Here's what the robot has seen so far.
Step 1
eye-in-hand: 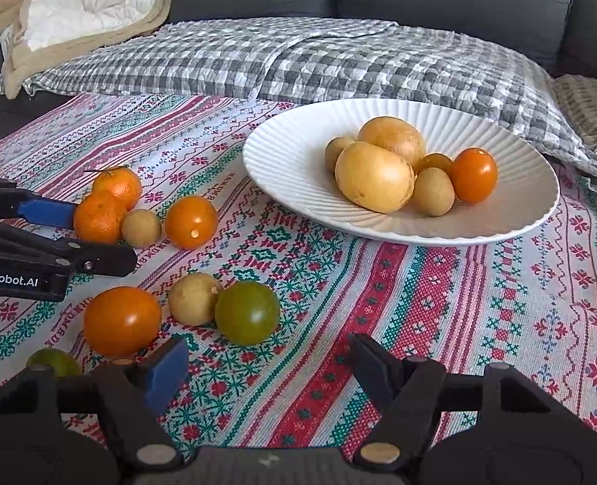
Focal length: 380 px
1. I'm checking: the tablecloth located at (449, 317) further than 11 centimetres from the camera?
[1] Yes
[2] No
[1] Yes
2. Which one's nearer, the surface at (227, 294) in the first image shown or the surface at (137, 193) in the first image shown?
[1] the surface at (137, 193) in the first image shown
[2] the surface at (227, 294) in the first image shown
[2] the surface at (227, 294) in the first image shown
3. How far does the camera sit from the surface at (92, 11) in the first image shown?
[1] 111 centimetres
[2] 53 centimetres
[1] 111 centimetres
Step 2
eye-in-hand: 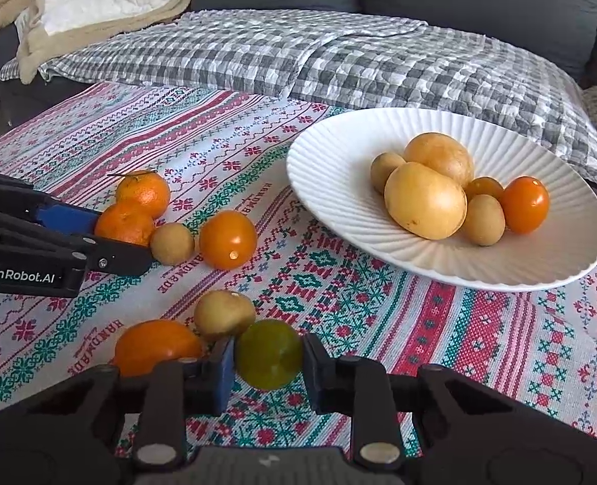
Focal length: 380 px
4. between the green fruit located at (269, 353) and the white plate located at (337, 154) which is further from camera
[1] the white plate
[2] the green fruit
[1] the white plate
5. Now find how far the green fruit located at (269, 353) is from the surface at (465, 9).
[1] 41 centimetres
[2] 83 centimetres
[2] 83 centimetres
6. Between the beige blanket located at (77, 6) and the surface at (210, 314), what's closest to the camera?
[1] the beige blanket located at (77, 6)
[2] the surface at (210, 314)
[2] the surface at (210, 314)
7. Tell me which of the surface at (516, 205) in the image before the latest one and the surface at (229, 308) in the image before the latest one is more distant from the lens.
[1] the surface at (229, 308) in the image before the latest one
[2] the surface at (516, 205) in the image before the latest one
[2] the surface at (516, 205) in the image before the latest one
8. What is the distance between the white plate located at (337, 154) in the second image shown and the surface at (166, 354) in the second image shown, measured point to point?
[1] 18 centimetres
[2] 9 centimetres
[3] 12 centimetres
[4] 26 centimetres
[1] 18 centimetres
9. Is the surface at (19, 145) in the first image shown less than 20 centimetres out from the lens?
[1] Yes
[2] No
[2] No
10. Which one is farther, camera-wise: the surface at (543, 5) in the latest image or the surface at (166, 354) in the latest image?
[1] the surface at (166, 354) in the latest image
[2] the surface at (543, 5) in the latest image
[2] the surface at (543, 5) in the latest image
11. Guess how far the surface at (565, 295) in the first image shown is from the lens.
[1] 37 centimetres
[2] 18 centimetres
[2] 18 centimetres
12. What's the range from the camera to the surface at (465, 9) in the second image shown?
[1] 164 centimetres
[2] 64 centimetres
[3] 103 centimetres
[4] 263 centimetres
[2] 64 centimetres
